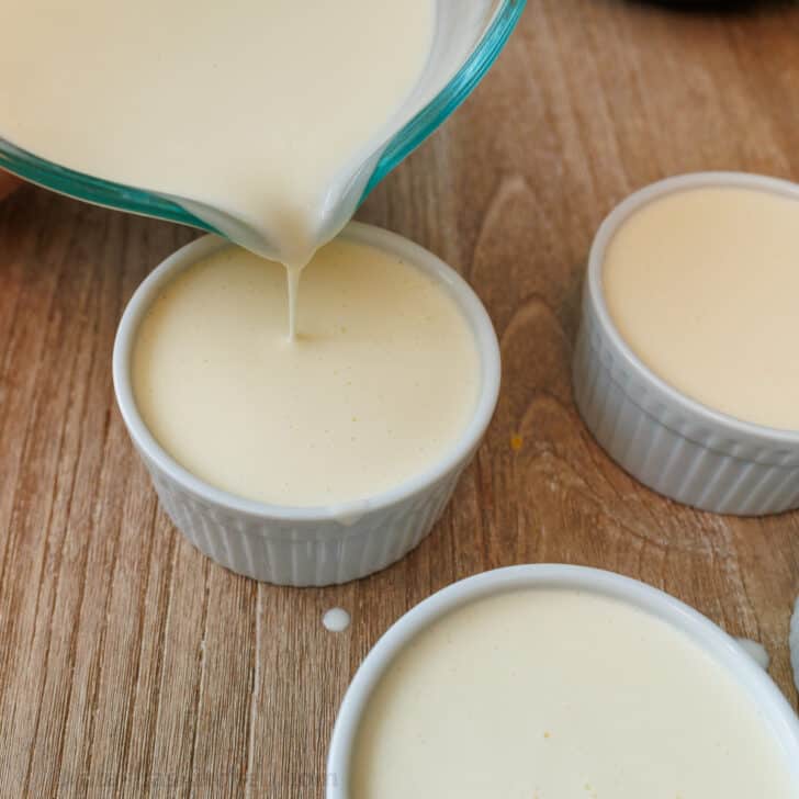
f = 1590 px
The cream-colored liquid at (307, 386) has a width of 8.4cm.
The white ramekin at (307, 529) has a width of 8.4cm.
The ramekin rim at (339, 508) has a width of 9.2cm.
